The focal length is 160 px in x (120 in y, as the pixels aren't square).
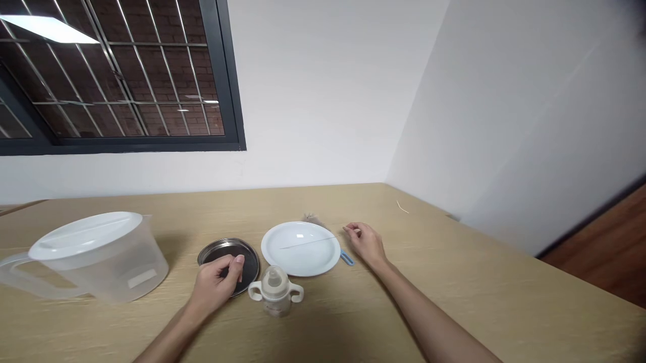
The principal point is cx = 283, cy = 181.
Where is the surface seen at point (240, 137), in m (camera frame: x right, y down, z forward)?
(-0.211, -0.285, 0.771)

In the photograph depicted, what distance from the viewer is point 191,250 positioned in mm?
456

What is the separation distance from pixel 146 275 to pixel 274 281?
13.79 inches

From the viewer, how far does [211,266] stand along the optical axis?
0.267 m

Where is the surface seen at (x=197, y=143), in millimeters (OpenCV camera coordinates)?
(-432, -251, 789)

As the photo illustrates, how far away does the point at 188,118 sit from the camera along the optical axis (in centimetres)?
146.2

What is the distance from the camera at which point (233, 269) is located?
26.8cm

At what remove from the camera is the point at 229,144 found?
2.607 ft

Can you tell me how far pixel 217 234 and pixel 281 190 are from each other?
1.194 ft

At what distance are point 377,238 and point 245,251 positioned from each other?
1.251 ft

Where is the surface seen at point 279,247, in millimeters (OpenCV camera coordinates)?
(-10, 242, 431)

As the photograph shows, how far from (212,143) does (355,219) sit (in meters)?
0.804

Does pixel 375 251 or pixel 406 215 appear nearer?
pixel 375 251

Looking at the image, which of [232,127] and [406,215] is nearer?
[406,215]

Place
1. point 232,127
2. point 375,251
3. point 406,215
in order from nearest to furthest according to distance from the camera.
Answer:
1. point 375,251
2. point 406,215
3. point 232,127

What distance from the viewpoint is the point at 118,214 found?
0.301 metres

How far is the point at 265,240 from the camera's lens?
421 mm

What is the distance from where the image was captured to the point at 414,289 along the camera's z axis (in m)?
0.295

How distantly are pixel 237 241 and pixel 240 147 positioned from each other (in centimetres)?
57.4

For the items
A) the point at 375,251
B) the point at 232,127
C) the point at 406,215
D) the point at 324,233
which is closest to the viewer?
the point at 375,251

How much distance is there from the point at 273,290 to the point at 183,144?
2.836 ft

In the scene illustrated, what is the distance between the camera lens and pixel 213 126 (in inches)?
55.36
